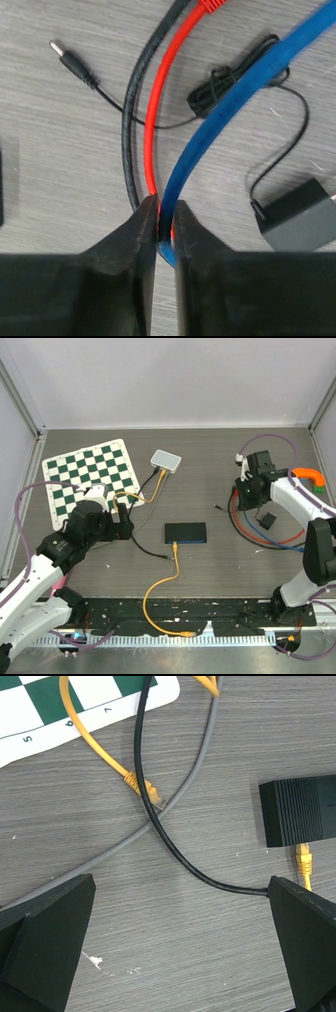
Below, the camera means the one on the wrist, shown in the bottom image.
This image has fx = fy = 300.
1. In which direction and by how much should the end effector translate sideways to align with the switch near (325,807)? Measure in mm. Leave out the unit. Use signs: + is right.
145
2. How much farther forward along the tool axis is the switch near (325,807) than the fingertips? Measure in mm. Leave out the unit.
143
